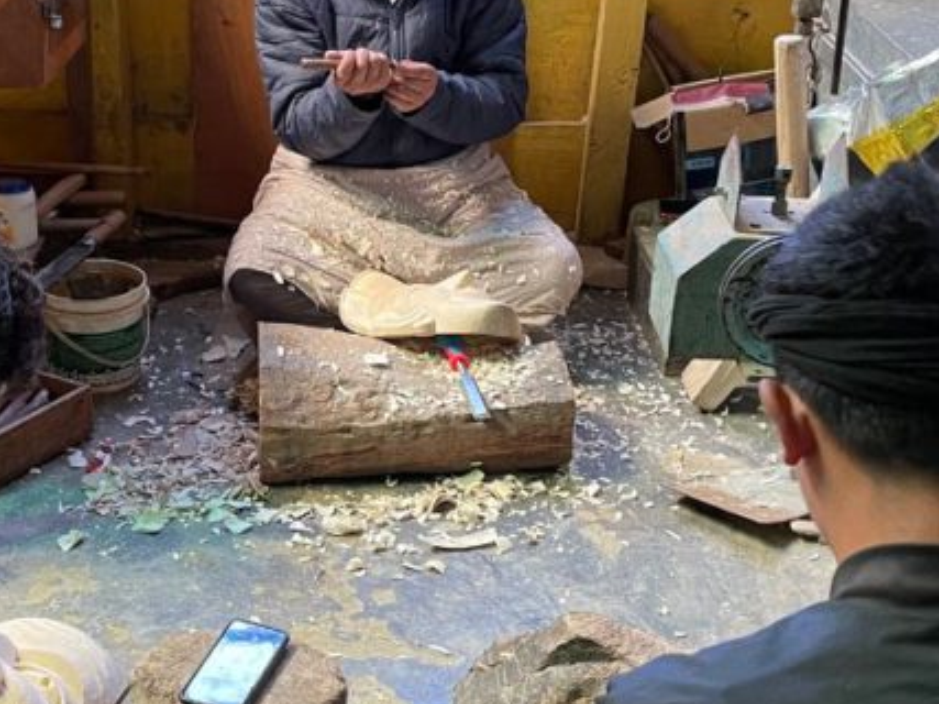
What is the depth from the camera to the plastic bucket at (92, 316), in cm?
367.0
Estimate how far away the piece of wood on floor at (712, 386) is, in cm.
368.9
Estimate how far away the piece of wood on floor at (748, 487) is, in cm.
331.6
